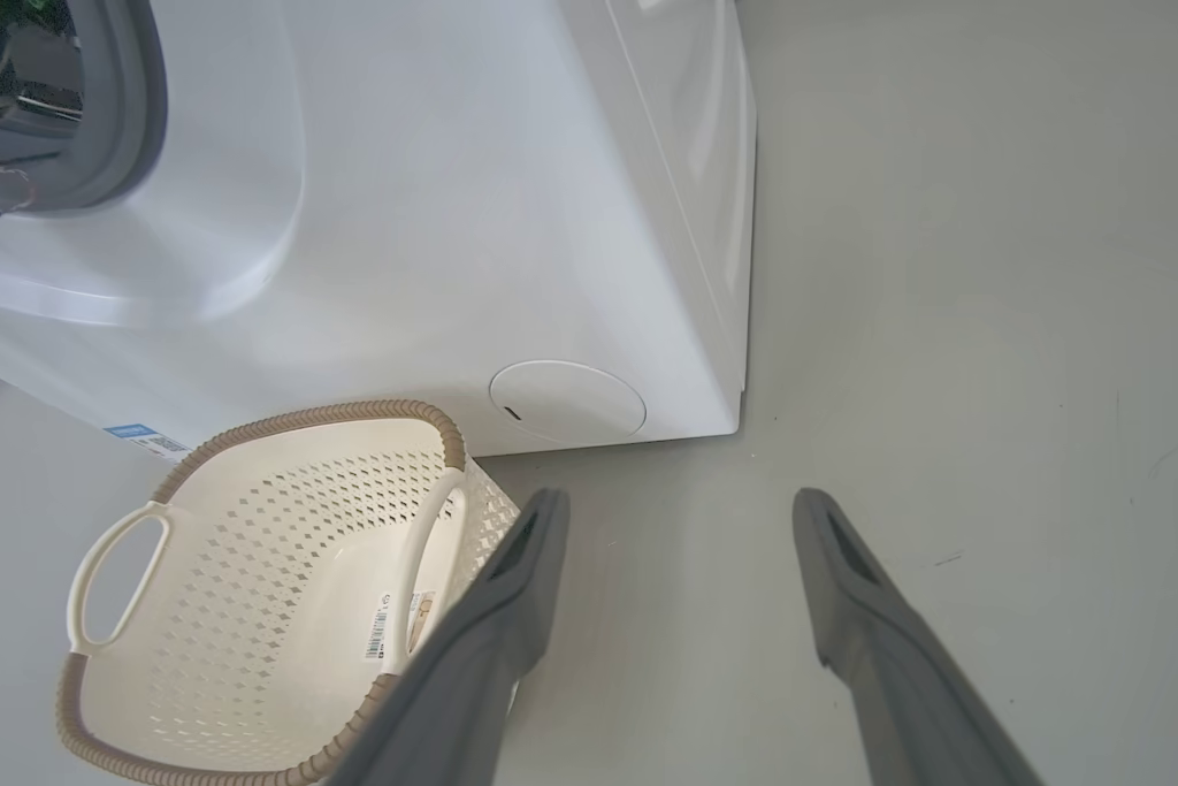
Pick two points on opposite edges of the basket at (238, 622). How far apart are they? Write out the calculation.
Actual span ≈ 25.8 cm
Opposite edges: (125, 776), (402, 400)
Span in pixels = √((402 − 125)² + (776 − 400)²) = 467 px
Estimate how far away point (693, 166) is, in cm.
33.5
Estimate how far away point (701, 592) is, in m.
0.375
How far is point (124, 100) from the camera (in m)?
0.234
